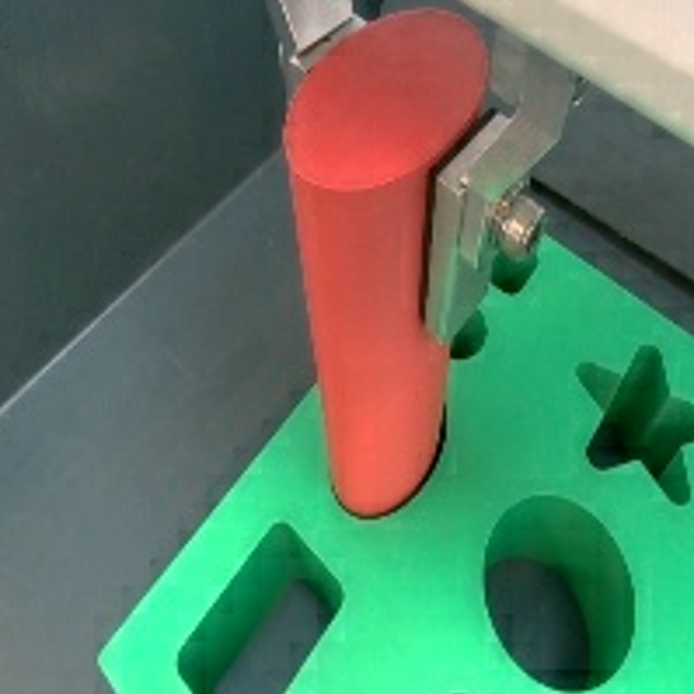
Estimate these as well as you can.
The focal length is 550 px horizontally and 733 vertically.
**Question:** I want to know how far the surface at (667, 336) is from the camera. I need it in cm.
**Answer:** Around 23.5cm.

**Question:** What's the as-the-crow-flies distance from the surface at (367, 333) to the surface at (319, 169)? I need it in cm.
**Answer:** Around 3.6cm.

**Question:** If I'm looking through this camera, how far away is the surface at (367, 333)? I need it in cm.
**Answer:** Around 13.0cm.

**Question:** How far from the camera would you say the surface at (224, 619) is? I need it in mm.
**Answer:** Around 206mm.

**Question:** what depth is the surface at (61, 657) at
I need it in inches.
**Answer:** Around 9.3in.

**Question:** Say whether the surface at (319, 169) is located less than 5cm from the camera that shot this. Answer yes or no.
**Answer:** No.

